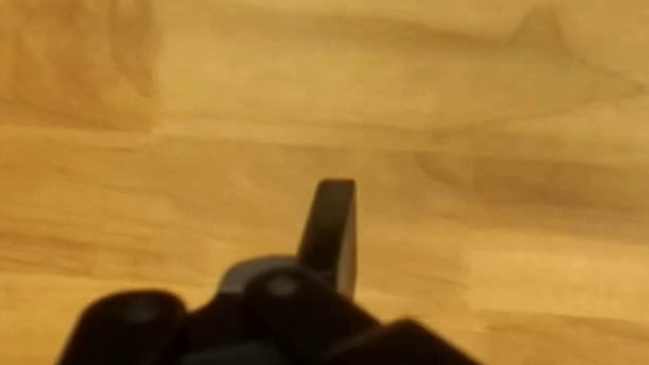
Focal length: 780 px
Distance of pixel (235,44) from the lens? Roughly 39.0 cm
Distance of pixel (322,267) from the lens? Roughly 12.7 cm
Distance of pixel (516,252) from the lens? Roughly 38.5 cm
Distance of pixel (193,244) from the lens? Roughly 42.0 cm
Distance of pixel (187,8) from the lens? Roughly 39.0 cm
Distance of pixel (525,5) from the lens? Roughly 35.6 cm
